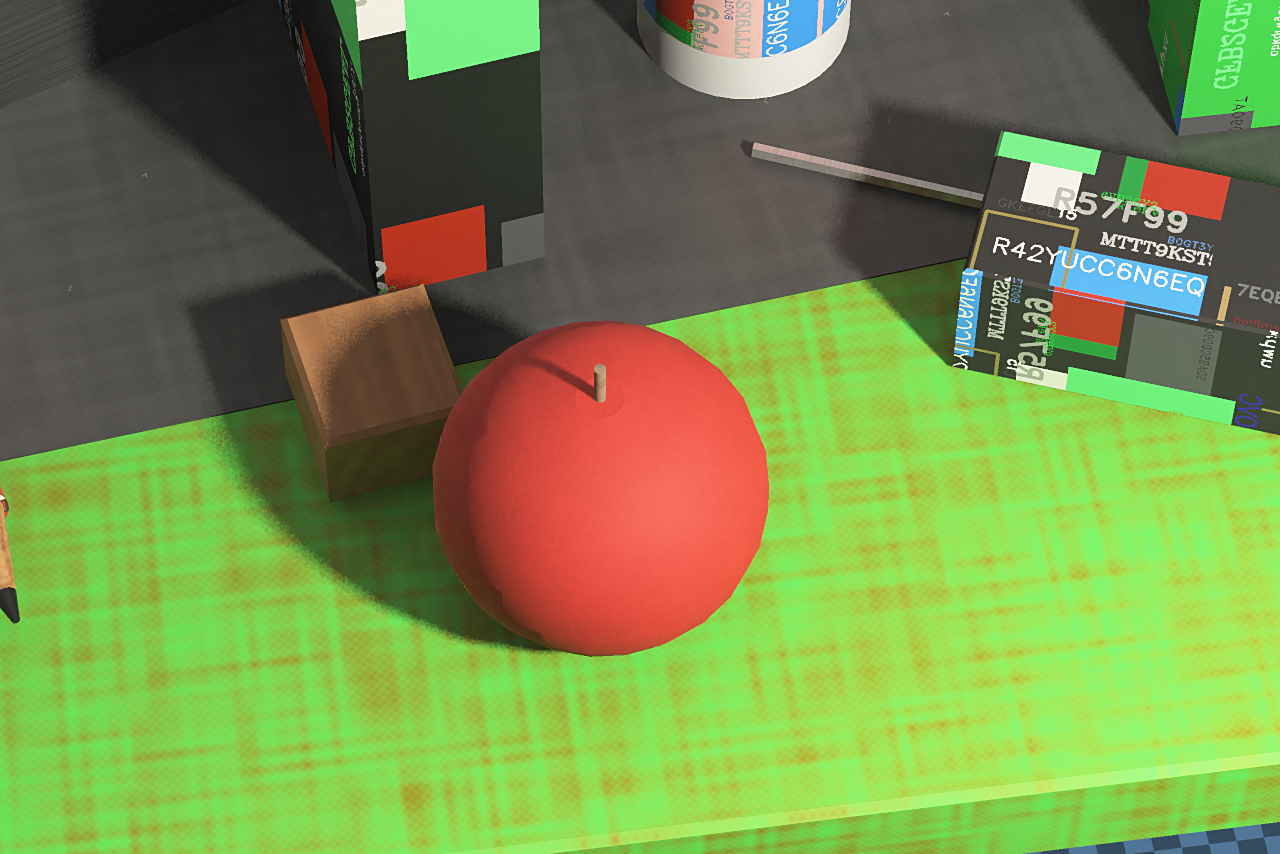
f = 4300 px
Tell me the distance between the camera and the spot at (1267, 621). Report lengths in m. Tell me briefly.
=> The spot at (1267, 621) is at a depth of 0.94 metres.
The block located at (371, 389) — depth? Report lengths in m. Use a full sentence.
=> The distance between the camera and the block located at (371, 389) comes out to 0.95 metres.
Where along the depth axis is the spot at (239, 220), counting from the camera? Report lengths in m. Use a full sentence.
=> The distance between the camera and the spot at (239, 220) comes out to 1.00 metres.
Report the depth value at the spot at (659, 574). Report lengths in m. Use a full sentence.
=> Seen from the camera, the spot at (659, 574) lies at a depth of 0.89 metres.
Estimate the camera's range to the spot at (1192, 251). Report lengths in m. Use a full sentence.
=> Along the camera's viewing axis, the spot at (1192, 251) is 0.95 metres out.
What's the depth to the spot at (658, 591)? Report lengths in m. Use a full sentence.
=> Seen from the camera, the spot at (658, 591) lies at a depth of 0.89 metres.
